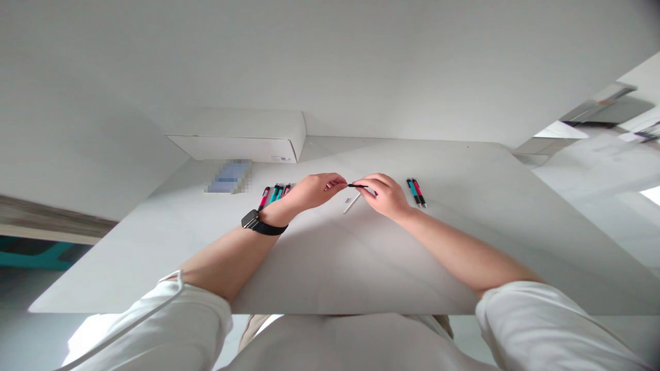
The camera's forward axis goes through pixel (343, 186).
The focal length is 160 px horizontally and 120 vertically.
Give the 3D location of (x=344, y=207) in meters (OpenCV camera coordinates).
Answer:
(0.004, 0.076, 0.435)

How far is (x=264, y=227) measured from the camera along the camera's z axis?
0.274 metres

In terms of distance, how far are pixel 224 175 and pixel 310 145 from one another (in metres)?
0.319

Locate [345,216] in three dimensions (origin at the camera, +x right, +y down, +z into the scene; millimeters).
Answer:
(7, 105, 413)

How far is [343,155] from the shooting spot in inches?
23.34

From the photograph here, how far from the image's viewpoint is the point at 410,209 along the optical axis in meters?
0.333

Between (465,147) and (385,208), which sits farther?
(465,147)

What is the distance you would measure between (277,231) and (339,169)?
0.329 m

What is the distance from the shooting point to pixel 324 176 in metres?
0.324

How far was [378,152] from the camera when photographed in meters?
0.599

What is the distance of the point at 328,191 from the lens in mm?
333

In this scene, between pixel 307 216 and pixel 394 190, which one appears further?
pixel 307 216

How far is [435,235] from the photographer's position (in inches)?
12.25

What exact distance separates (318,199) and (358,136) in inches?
17.65

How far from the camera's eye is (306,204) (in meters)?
0.302

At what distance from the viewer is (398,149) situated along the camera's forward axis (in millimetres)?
613

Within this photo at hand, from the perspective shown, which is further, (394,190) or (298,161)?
(298,161)

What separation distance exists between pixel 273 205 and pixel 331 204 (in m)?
0.178

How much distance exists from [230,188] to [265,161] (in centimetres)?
15.4

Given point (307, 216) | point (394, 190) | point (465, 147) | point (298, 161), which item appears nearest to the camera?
point (394, 190)

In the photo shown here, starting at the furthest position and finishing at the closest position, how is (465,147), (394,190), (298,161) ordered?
(465,147) > (298,161) > (394,190)

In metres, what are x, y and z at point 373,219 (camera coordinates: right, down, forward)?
(0.078, 0.112, 0.401)

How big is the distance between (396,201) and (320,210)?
8.22 inches
